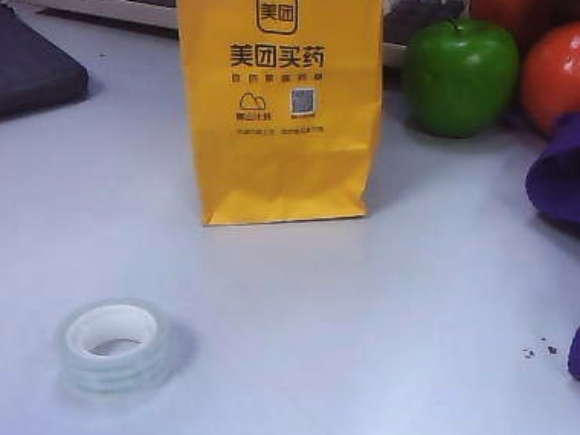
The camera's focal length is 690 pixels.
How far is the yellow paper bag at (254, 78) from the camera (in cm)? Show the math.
Physical span ≈ 9.7 cm
Opposite edges: (185, 78), (380, 78)
Span in pixels = 380 − 185 = 195 px
Depth = focal length × physical span ÷ span in pixels = 690 × 9.7 ÷ 195 = 34.3 cm
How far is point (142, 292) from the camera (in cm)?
34.5
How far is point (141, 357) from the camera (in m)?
0.29
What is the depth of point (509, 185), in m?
0.45
